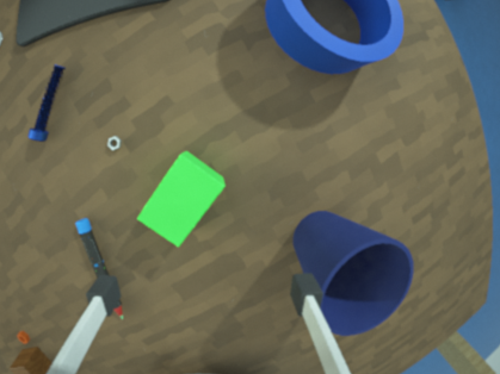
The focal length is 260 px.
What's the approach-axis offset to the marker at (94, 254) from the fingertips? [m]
0.086m.

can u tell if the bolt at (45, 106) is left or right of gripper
Left.

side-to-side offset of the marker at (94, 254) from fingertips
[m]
0.104m left.

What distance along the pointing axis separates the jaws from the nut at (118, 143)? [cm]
9.5cm.

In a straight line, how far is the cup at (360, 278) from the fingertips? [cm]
13.8cm.

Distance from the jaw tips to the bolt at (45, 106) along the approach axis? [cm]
8.6cm.

